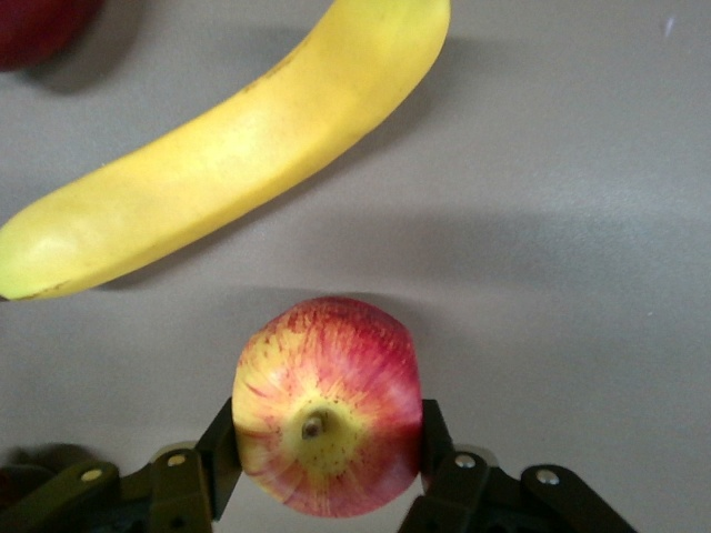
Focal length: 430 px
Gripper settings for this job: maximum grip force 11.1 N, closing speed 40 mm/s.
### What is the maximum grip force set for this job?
The maximum grip force is set to 11.1 N.

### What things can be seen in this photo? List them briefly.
Banana, apple, gripper fingers, part of a dark red round object, grey surface

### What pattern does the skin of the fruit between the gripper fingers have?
Red streaks over yellow

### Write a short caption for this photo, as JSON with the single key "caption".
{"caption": "A gripper closing around a piece of fruit on a grey surface"}

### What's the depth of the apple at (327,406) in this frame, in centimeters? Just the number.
13.2

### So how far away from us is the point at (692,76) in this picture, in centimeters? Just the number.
18.4

